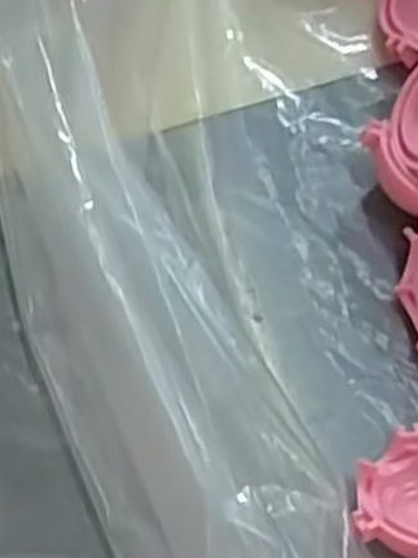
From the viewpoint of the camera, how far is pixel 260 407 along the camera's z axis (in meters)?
0.19

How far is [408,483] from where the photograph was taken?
0.20m

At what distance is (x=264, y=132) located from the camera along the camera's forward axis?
234 mm

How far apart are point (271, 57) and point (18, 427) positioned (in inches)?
4.37

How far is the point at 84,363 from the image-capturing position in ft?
0.65

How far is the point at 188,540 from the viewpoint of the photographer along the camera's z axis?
16.5 cm

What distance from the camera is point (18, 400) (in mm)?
211

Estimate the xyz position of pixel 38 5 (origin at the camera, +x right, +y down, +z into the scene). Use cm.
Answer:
(-3.8, -6.1, 21.7)

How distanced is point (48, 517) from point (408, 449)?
79 millimetres

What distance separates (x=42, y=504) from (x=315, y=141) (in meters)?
0.11

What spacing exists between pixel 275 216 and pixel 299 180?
0.036 ft

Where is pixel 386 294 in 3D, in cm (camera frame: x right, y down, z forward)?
(4.1, 0.4, 22.2)

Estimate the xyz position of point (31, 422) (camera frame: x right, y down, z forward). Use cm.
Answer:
(-4.0, 3.2, 21.0)

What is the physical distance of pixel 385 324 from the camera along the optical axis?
0.22 meters

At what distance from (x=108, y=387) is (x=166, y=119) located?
74 mm

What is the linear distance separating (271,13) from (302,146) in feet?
0.13

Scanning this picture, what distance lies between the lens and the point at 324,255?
0.22 m

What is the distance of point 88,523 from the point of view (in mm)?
202
